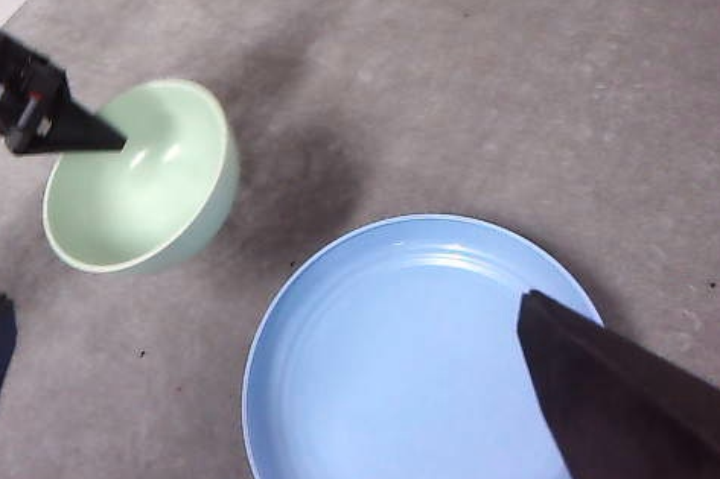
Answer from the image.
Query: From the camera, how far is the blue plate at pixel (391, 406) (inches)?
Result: The blue plate at pixel (391, 406) sits about 15.1 inches away.
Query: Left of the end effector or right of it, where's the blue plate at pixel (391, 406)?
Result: Looks like right.
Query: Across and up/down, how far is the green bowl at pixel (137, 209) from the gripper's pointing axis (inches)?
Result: To center the green bowl at pixel (137, 209) on the tool axis, the gripper moves 3.5 inches to the left and 5.4 inches down.
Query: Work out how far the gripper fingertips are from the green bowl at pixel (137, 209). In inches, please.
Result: My estimate: 14.2 inches.
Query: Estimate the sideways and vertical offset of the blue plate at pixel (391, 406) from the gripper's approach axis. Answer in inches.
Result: In the tool frame, pointing the fingers straight at the blue plate at pixel (391, 406) calls for a shift of 2.7 inches to the right and 7.9 inches down.
